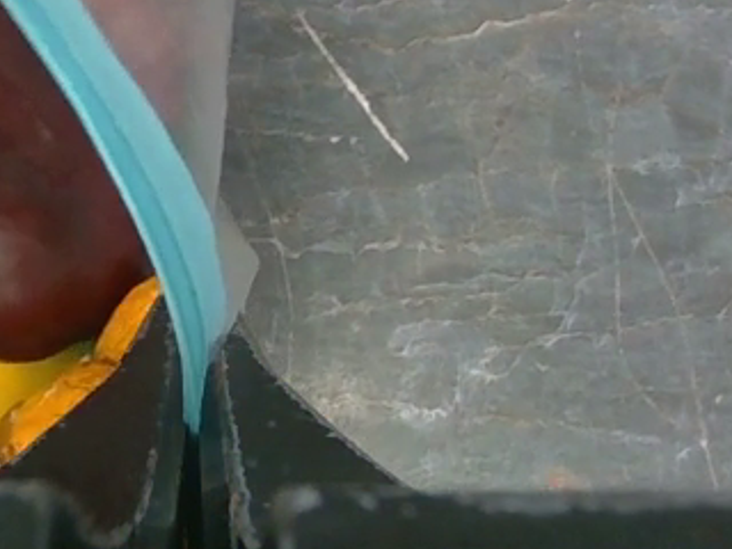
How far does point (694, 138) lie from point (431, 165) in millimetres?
98

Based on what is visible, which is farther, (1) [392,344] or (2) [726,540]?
(1) [392,344]

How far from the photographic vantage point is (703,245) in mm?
389

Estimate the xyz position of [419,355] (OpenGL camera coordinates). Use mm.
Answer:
(18, -30, -379)

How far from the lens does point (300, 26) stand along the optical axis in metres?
0.370

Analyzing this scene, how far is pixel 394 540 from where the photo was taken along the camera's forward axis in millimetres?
34

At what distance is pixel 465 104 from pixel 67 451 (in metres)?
0.310

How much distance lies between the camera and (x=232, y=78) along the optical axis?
14.48 inches

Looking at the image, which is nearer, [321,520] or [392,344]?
[321,520]

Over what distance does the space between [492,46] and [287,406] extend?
0.300 m

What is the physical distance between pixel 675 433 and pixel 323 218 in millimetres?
151

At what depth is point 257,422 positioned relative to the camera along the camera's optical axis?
0.096 meters

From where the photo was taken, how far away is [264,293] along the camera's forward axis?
37.2 cm

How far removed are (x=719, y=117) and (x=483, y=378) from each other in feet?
0.428

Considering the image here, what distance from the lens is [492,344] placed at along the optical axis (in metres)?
0.382

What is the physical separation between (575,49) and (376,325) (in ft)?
0.419

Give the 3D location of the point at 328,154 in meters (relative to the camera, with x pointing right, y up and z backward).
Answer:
(-0.015, 0.045, -0.373)

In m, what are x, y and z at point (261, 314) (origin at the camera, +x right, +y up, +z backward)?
(-0.040, -0.015, -0.372)

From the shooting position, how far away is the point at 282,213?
37.2 centimetres

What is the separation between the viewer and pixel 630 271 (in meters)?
0.386
